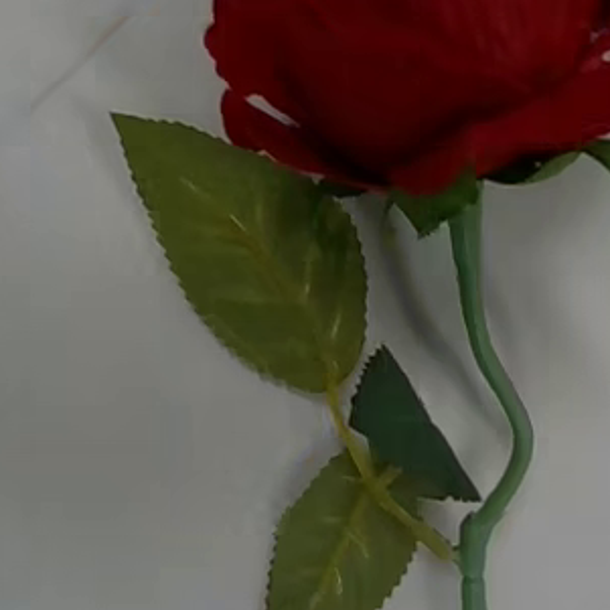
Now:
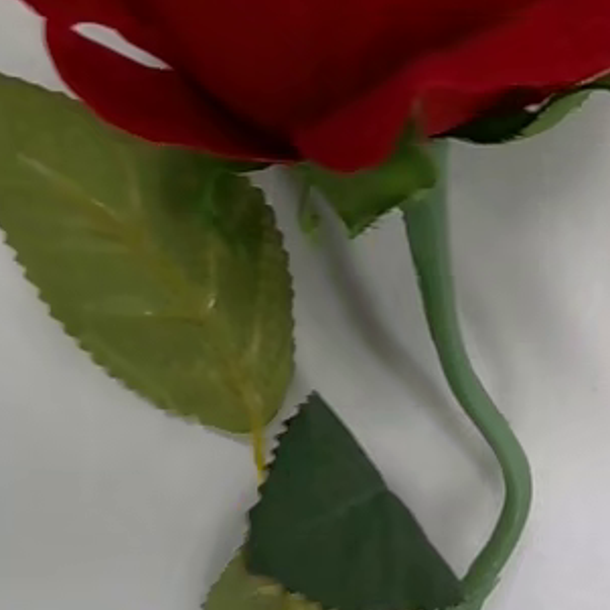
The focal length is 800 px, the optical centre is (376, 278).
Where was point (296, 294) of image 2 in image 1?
[369, 289]
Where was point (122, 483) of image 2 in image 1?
[225, 429]
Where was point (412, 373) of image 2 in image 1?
[447, 356]
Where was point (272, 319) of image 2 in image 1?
[349, 307]
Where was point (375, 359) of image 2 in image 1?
[421, 344]
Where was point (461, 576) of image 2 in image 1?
[476, 515]
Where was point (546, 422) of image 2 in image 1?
[545, 398]
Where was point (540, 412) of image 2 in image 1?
[541, 390]
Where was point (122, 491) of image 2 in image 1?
[225, 435]
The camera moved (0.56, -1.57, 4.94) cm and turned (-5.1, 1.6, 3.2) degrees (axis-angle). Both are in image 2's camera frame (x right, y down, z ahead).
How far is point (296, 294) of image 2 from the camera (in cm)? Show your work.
Match in image 1: (369, 289)
Lens distortion: small
With the camera's turn undone = (369, 289) rotated by (5.1, -1.6, -3.2) degrees = (345, 219)
Parallax in y = 219 − 294 = -75 px
Pixels from centre = 219 − 278 = -59 px
Depth = (focal length × move down − pixels from centre × move ahead) / parallax = (800 × (-1.57) − (-59) × 4.94) / (-75) = (-1256 − (-291.46)) / (-75) = -964.54 / (-75) = 12.9 cm
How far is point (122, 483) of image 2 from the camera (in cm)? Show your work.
Match in image 1: (225, 429)
Lens distortion: small
With the camera's turn undone = (225, 429) rotated by (5.1, -1.6, -3.2) degrees = (211, 366)
Parallax in y = 366 − 483 = -117 px
Pixels from centre = 366 − 278 = 88 px
Depth = (focal length × move down − pixels from centre × move ahead) / parallax = (800 × (-1.57) − 88 × 4.94) / (-117) = (-1256 − 434.72) / (-117) = -1690.72 / (-117) = 14.5 cm
